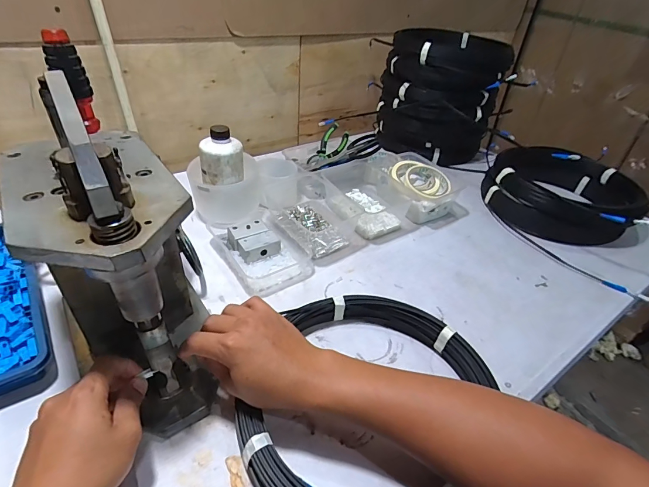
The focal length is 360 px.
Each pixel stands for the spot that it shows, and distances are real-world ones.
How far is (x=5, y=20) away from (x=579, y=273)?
1041 millimetres

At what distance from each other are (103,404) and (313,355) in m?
0.180

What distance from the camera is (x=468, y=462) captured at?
28.5cm

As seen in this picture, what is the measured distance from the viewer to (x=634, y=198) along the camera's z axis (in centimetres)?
70.1

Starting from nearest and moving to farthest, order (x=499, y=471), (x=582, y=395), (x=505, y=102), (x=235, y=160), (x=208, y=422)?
1. (x=499, y=471)
2. (x=208, y=422)
3. (x=235, y=160)
4. (x=582, y=395)
5. (x=505, y=102)

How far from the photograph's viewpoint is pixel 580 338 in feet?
1.673

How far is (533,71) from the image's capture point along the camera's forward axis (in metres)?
1.399

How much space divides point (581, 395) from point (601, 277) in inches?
33.14

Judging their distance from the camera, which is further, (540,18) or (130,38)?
(540,18)

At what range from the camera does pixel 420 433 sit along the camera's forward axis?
0.980ft

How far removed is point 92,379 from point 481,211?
2.355 feet

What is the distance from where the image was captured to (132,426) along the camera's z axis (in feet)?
0.998

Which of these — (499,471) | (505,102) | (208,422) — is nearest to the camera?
(499,471)

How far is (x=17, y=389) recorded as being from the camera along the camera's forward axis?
1.289 ft

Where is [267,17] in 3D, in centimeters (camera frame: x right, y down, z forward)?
(-13.4, -53.0, 84.9)

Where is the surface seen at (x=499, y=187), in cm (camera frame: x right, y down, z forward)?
(35.2, -11.3, 72.5)

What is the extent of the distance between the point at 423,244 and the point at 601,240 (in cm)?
33.8

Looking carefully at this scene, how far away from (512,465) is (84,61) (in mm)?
918

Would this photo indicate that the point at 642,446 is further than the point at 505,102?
No

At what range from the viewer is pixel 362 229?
0.659 metres

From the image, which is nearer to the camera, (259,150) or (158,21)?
(158,21)

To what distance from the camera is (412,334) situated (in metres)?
0.488

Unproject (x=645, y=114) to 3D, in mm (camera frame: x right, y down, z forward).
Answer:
(1027, -414, 1158)
